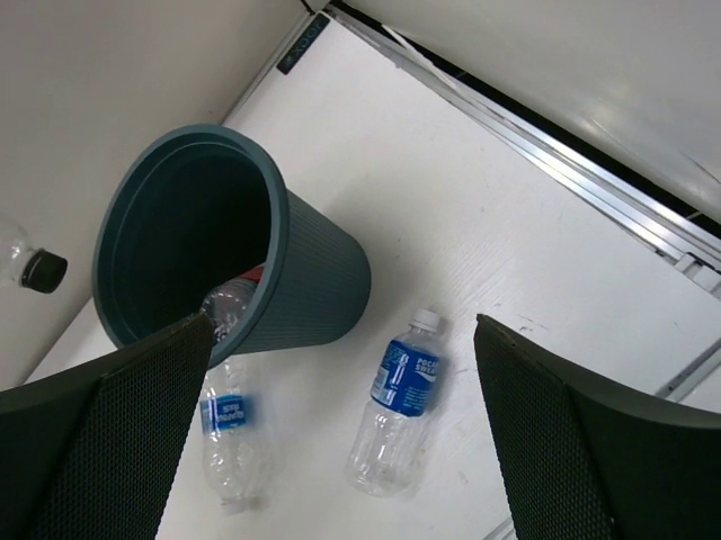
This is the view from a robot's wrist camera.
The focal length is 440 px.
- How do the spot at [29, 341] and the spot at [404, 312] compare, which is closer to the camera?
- the spot at [404, 312]
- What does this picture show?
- It shows a robot gripper's view of a dark teal bin and several plastic bottles on and around a white surface.
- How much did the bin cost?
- The photo can't tell me that.
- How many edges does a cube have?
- 12 edges
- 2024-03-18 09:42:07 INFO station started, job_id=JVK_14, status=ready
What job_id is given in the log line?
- JVK_14
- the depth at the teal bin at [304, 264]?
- approximately 0.401 meters
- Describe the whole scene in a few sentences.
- A dark teal ribbed bin stands on a white surface with a clear plastic bottle inside it. Two more clear bottles with blue labels lie on the surface nearby, and part of another with a black cap shows at the left edge. Two dark gripper fingers reach in from the bottom, and a metal rail runs along the upper right.
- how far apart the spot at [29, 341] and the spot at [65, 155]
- approximately 0.400 meters
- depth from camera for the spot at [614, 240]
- approximately 0.461 meters
